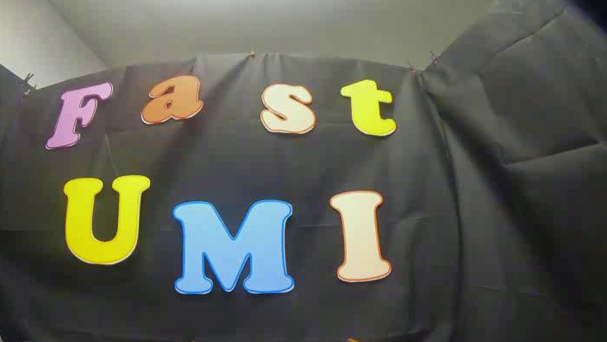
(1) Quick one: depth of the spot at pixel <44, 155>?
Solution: Roughly 84.1cm.
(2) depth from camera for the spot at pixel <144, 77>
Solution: Somewhere near 104.6cm.
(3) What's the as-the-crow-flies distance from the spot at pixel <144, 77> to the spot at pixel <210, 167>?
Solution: Roughly 63.6cm in a straight line.
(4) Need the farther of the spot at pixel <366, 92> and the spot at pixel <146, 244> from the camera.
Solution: Farther: the spot at pixel <366, 92>
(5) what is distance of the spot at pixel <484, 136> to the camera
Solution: Looks like 77.9cm.
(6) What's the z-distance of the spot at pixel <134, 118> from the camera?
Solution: 94.5cm.
